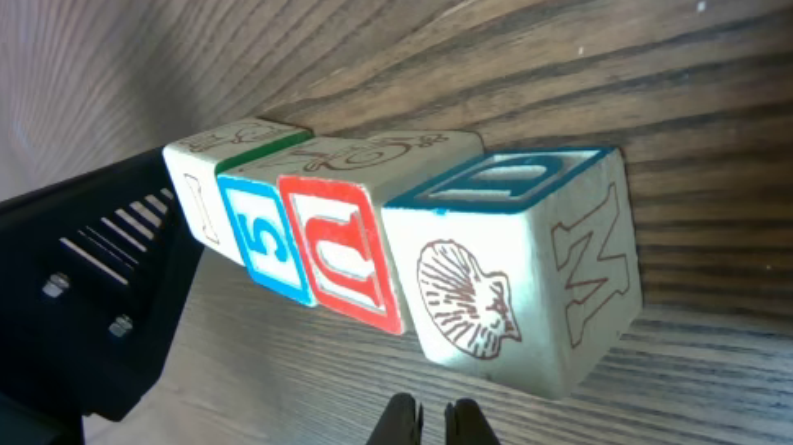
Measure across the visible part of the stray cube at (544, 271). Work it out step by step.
Actual span: about 4.0 cm
Endpoints: (404, 293), (637, 258)
Apparent span = sqrt((637 - 404)^2 + (293 - 258)^2) = 236 px
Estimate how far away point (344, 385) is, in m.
0.204
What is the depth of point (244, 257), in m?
0.135
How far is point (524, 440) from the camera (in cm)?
13.9
